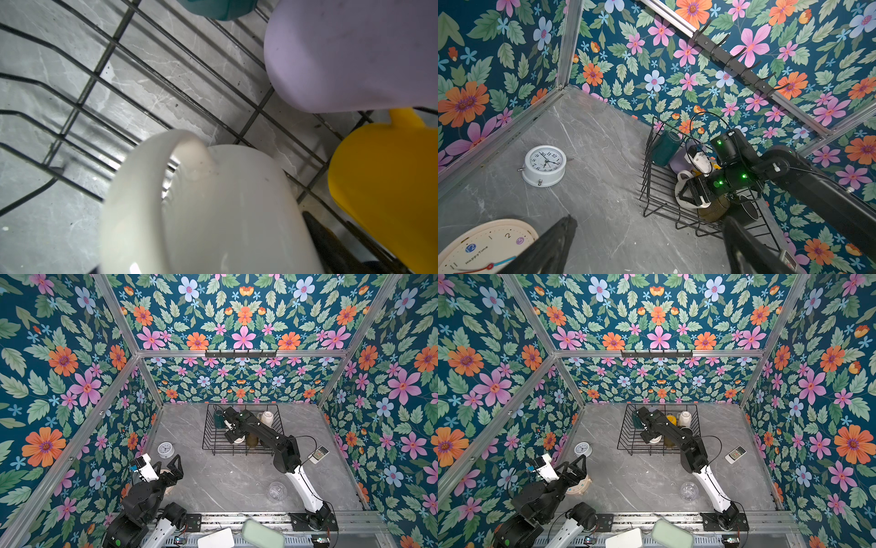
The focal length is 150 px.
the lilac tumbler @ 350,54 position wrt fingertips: right: 5 centimeters / up: 9 centimeters / forward: 0 centimeters
